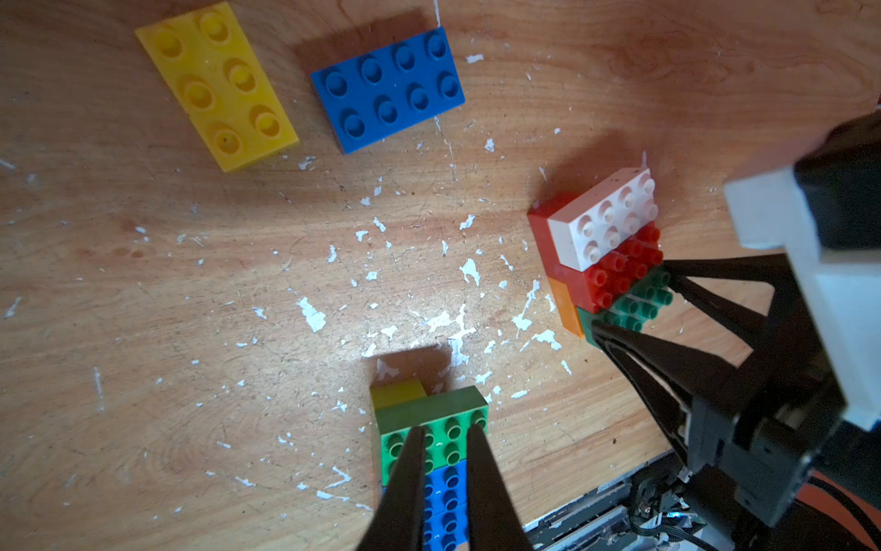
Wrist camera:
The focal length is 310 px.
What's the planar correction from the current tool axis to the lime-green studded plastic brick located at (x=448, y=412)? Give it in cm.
Right 0.2 centimetres and down 5.9 centimetres.
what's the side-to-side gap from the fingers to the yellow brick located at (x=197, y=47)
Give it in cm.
Left 8.9 centimetres.
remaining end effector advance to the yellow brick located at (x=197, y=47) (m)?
0.070 metres.
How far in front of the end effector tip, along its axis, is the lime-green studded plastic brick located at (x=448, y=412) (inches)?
2.3 inches.
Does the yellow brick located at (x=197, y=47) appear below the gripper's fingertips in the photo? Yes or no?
No.
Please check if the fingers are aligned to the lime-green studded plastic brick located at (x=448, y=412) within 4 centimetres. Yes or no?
No.
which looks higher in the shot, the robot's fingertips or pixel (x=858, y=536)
The robot's fingertips.
